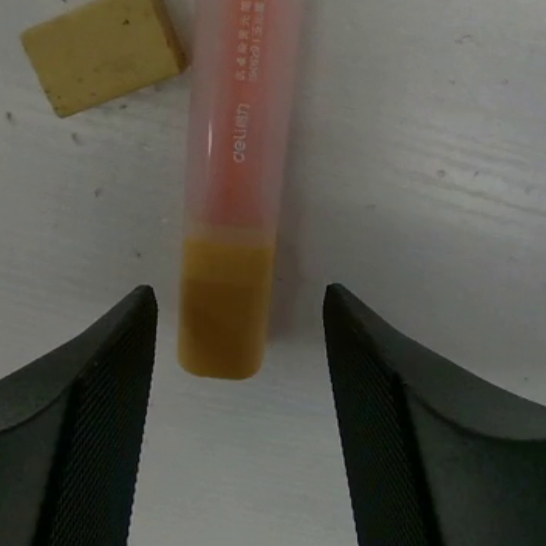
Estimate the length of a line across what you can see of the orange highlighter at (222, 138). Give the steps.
Physical span ≈ 2.3 cm
Endpoints: (189, 136), (286, 142)
Apparent span = √((286 − 189)² + (142 − 136)²) = 97 px
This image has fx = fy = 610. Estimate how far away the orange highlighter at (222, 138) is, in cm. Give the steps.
Depth = focal length × physical span / apparent span = 610 × 2.3 / 97 = 14.5 cm
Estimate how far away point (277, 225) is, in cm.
16.4
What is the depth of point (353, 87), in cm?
14.8
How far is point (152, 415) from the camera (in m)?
0.19
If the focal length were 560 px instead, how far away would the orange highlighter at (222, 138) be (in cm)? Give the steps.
Depth = focal length × physical span / apparent span = 560 × 2.3 / 97 = 13.3 cm
